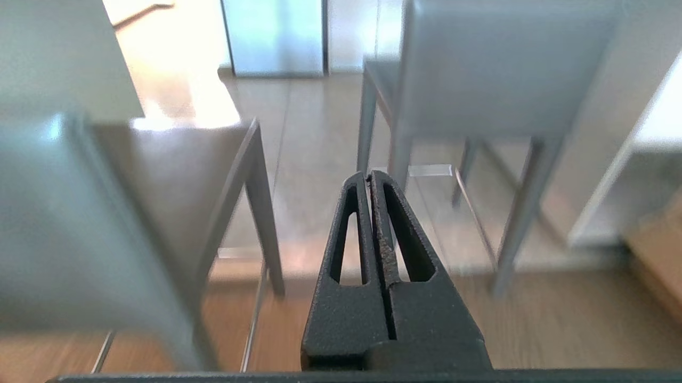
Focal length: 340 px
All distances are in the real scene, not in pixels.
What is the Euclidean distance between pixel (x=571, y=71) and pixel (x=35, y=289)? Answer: Approx. 816 mm.
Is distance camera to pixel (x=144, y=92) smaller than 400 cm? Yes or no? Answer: Yes.
